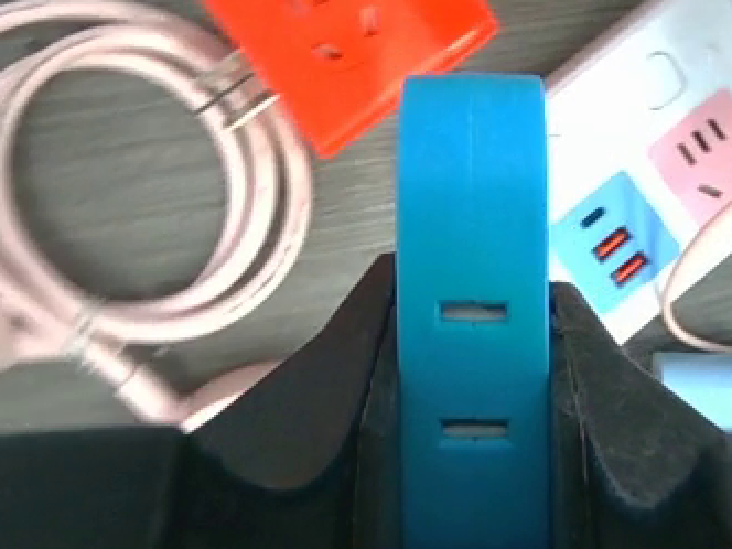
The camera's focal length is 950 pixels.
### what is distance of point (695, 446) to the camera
3.1 inches

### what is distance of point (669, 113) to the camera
11.1 inches

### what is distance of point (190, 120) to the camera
12.0 inches

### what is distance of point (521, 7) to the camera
12.0 inches

